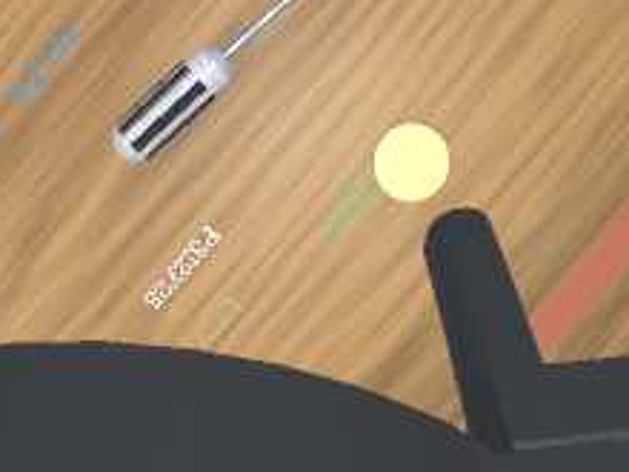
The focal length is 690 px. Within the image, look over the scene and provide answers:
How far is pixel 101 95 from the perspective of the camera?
8.50 inches

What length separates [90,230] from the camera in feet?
0.74

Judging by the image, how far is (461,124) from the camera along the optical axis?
22.5 cm

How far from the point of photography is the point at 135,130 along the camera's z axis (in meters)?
0.20

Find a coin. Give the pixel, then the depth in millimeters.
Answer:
[410,161], 224 millimeters

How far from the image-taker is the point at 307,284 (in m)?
0.23

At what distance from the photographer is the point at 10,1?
0.21 meters

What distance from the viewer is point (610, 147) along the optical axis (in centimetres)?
23.0

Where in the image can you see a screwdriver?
(184, 92)

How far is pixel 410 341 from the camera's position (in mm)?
239
